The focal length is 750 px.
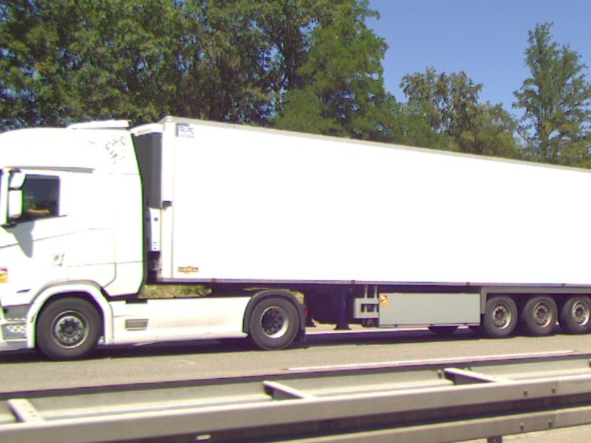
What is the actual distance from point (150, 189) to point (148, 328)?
242cm

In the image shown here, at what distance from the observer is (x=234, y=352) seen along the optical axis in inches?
511

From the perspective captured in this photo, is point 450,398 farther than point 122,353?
No

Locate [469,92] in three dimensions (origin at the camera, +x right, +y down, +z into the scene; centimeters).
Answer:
(1618, -1150, 6903)

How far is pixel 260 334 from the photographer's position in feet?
57.4

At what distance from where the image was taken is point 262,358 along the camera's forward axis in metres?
12.0

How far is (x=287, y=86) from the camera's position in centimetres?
4402

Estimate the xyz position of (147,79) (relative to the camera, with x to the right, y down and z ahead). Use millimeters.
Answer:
(-7058, -6628, 37562)

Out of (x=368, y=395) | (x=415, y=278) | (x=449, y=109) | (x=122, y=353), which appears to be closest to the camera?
(x=368, y=395)

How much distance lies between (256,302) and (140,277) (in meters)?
2.24

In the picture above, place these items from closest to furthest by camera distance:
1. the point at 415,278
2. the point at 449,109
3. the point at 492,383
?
1. the point at 492,383
2. the point at 415,278
3. the point at 449,109

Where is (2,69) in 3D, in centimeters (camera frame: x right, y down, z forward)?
(-1272, -639, 3459)

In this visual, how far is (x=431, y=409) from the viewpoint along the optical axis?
406 centimetres

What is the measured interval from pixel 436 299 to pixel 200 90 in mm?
26748

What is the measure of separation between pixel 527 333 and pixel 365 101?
946 inches

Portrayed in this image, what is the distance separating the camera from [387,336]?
1611 cm

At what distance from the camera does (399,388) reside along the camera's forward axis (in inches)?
153

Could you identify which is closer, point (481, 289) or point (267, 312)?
point (267, 312)

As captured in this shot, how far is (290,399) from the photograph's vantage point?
401cm

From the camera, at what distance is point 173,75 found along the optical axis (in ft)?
125

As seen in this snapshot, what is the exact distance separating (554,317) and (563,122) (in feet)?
118

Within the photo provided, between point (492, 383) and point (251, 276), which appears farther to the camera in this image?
point (251, 276)

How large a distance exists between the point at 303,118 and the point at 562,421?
32219 mm
